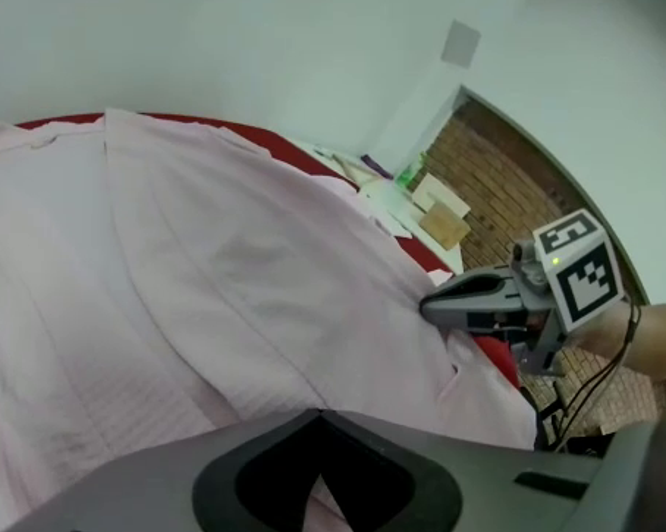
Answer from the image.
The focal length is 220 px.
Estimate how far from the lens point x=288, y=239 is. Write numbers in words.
Seven inches

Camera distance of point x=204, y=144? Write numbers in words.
Ten inches

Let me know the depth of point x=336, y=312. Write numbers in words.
Six inches

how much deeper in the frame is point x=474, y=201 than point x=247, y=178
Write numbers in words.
Thirty-eight inches

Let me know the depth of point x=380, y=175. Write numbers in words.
Forty inches

